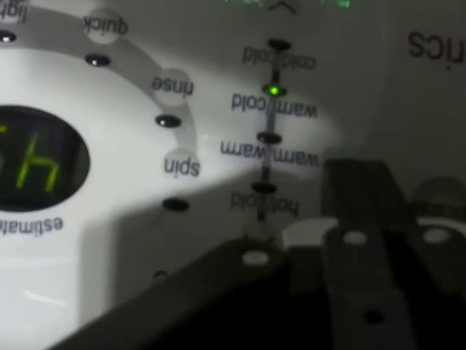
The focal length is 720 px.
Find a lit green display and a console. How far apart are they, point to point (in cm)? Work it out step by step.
Lit green display: pixel (13, 158), depth ≈ 16.6 cm
Console: pixel (21, 310), depth ≈ 15.8 cm
Gap across the image ≈ 3.3 cm
Depth gap = 16.6 - 15.8 = 0.8 cm
Straight-line distance = √(gap across the image² + depth gap²) = √(3.3² + 0.8²) = 3.4 cm
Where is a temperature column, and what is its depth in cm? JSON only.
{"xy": [270, 138], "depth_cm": 17.6}
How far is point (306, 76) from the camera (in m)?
0.182
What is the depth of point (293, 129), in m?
0.177
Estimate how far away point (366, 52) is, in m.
0.186
